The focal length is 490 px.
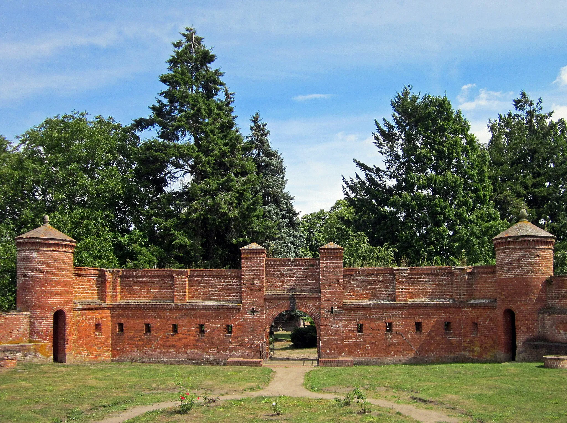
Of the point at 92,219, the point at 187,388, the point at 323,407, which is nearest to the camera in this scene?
the point at 323,407

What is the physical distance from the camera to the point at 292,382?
15.7 meters

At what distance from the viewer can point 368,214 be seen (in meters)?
35.8

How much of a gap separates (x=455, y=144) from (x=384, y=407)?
887 inches

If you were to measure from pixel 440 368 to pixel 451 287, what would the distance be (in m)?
3.76

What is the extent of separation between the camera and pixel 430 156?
31391mm

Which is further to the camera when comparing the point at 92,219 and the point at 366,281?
the point at 92,219

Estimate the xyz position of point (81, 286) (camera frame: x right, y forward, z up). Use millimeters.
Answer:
(-8029, 19422, -2976)

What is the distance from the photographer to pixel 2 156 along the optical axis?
103ft

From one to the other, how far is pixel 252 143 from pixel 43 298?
66.9 ft

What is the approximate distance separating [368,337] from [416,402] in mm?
6509

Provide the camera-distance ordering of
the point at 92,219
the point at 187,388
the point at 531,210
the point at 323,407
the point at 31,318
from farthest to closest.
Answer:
the point at 531,210, the point at 92,219, the point at 31,318, the point at 187,388, the point at 323,407

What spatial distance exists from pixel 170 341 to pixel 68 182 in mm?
12521

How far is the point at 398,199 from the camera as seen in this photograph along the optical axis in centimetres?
3150

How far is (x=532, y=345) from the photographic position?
54.9ft

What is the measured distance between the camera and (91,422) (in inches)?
442

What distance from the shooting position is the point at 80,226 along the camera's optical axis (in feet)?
85.9

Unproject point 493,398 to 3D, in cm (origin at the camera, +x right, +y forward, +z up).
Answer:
(533, 1239, -475)

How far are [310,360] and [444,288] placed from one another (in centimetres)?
617

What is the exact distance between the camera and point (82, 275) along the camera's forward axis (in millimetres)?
19578

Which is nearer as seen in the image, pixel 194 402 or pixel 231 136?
pixel 194 402

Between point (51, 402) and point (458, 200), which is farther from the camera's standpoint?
point (458, 200)

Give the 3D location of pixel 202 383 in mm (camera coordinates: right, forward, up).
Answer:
(-2522, 15195, -5346)
